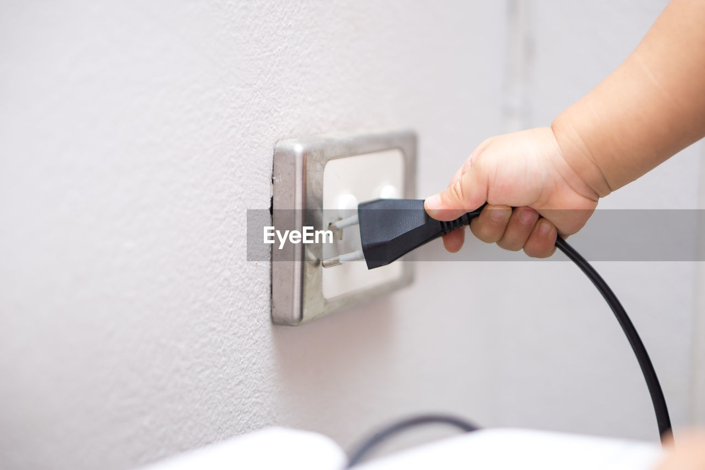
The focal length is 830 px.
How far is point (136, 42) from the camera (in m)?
0.291
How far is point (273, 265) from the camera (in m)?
0.353
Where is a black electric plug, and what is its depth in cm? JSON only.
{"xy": [395, 230], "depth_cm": 34.2}
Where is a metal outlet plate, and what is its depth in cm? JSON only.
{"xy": [309, 212], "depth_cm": 35.1}
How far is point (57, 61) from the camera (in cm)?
27.1
